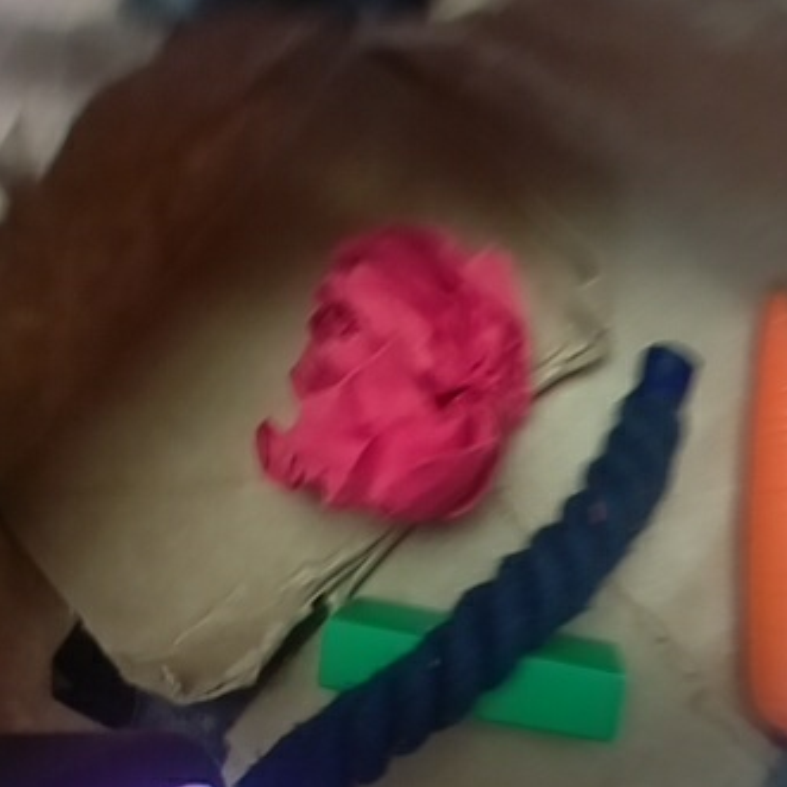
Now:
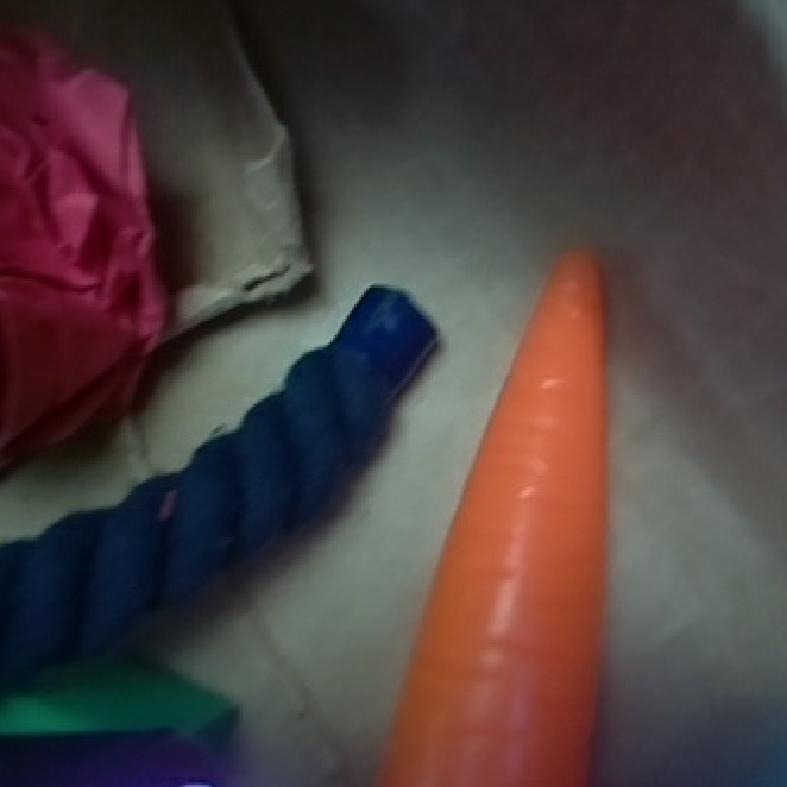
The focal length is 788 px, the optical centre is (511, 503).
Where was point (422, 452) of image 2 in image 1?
[701, 447]
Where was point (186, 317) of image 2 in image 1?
[531, 392]
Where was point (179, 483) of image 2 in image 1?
[596, 497]
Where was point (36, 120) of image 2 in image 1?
[446, 286]
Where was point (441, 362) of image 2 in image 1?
[700, 384]
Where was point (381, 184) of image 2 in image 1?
[631, 272]
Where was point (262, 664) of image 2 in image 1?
[624, 615]
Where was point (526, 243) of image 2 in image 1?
[739, 291]
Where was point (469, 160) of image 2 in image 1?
[688, 244]
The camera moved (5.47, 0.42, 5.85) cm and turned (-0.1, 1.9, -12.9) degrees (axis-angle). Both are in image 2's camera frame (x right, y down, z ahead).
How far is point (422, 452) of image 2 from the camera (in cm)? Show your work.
Same point in image 1: (701, 447)
Lens distortion: small
Without the rotation = (701, 447) rotated by (0.1, -1.9, 12.9) degrees = (682, 487)
Parallax in x = 682 − 422 = 260 px
Pixels from centre = 682 − 511 = 171 px
Depth = (focal length × move right − pixels from centre × move ahead) ÷ parallax = (788 × 5.47 − 171 × 5.85) ÷ 260 = (4310.36 − 1000.35) ÷ 260 = 3310.01 ÷ 260 = 12.7 cm
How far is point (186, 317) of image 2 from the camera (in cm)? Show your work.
Same point in image 1: (531, 392)
Lens distortion: small
Without the rotation = (531, 392) rotated by (0.1, -1.9, 12.9) degrees = (530, 395)
Parallax in x = 530 − 186 = 344 px
Pixels from centre = 530 − 511 = 19 px
Depth = (focal length × move right − pixels from centre × move ahead) ÷ parallax = (788 × 5.47 − 19 × 5.85) ÷ 344 = (4310.36 − 111.15) ÷ 344 = 4199.21 ÷ 344 = 12.2 cm
